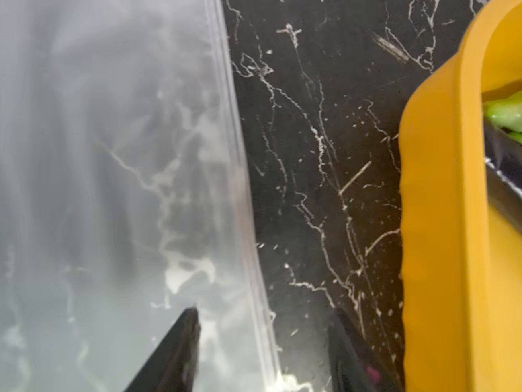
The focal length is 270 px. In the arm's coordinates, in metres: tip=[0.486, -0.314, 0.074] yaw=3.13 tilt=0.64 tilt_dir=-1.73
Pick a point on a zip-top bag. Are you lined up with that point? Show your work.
Zip-top bag: at (54, 144)
Where the gripper would land if lowered vertically: (253, 284)
Gap right in the picture ≈ -0.110 m
Gap up in the picture ≈ 0.073 m
Picture right, in the arm's axes = (cos(yaw), sin(yaw)) = (cos(3.13), sin(3.13)) = (-1.000, 0.012)
Picture up, in the arm's axes = (-sin(yaw), cos(yaw)) = (-0.012, -1.000)
Move = gap right × picture right + gap up × picture up = -0.110 × (-1.000, 0.012) + 0.073 × (-0.012, -1.000) = (0.109, -0.074) m
New position = tip + move = (0.486, -0.314) + (0.109, -0.074) = (0.595, -0.388) m
Length of the move = √(0.109² + (-0.074)²) = 0.132 m
Lined up (within 0.02 m)? 0.132 ≥ 0.02, so no
